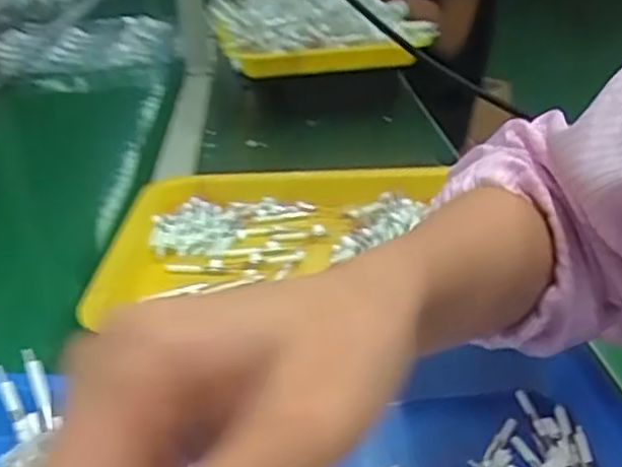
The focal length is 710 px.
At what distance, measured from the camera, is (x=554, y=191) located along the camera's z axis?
32.4 cm

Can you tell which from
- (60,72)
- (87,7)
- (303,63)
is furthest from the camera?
(87,7)

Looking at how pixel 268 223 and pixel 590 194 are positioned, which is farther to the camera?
pixel 268 223

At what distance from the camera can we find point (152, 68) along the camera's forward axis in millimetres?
1252

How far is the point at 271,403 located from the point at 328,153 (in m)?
0.80

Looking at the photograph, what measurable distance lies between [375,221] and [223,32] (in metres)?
0.49

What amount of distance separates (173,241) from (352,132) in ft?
1.25

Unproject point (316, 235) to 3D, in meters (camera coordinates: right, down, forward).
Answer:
(0.005, 0.002, 0.623)

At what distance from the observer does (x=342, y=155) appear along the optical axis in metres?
0.94

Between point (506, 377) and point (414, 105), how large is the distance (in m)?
0.55

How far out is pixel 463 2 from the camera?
4.010 ft

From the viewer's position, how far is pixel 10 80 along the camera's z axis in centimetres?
120.3

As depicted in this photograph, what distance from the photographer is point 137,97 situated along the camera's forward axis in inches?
49.54

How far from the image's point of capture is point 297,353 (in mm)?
157

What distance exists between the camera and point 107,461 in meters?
0.14

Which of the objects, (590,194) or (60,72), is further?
(60,72)

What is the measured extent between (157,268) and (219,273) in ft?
0.17

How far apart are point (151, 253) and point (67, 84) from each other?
0.76 m

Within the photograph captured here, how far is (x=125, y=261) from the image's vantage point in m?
0.57

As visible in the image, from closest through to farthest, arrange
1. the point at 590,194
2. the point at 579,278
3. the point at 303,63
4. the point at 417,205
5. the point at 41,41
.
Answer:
the point at 590,194 < the point at 579,278 < the point at 417,205 < the point at 303,63 < the point at 41,41

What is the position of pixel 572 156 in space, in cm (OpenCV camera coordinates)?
(11.2, -3.3, 29.9)

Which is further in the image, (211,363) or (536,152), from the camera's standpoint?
(536,152)

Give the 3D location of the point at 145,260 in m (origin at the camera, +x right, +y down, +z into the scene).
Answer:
(-0.136, 0.022, 0.590)
